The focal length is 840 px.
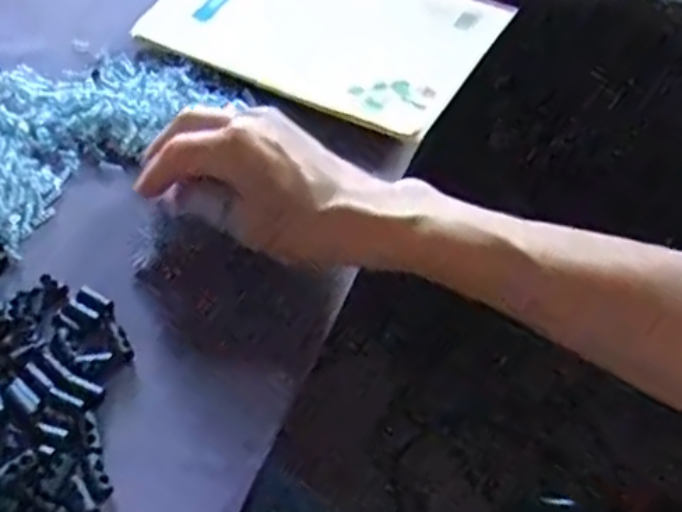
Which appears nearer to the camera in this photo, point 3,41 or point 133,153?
point 133,153

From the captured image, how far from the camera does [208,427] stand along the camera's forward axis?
1.200 ft

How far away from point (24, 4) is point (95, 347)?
30.5 centimetres

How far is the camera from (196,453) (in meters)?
0.36

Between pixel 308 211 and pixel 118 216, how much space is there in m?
0.12

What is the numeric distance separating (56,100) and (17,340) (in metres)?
0.17

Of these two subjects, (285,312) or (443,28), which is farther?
(443,28)

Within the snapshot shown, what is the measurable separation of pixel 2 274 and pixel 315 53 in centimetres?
22.7

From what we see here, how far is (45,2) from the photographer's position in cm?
57.7

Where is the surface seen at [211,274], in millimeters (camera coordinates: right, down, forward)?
(-65, 9, 418)

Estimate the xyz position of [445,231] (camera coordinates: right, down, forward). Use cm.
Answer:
(4.6, -1.1, 37.4)

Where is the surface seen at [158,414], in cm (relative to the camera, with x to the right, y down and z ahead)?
(-8.1, 7.0, 37.4)

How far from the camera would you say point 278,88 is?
50.0 centimetres

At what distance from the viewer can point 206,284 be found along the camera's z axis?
0.42m

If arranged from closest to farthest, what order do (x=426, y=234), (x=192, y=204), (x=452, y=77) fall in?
(x=426, y=234) → (x=192, y=204) → (x=452, y=77)

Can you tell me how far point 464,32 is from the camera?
20.87 inches

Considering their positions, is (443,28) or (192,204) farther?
(443,28)

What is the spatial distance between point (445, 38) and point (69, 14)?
0.26 meters

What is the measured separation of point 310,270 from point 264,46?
18.4 cm

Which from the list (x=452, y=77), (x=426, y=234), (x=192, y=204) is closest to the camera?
(x=426, y=234)

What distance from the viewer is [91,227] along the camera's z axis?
44.3cm

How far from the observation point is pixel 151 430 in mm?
370

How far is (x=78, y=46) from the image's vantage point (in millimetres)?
531
